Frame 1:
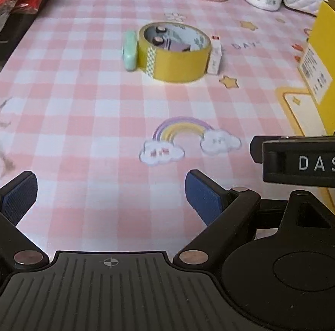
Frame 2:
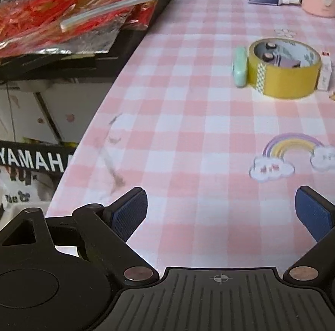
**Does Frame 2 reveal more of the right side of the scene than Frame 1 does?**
no

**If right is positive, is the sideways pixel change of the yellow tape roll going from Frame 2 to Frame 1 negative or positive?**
negative

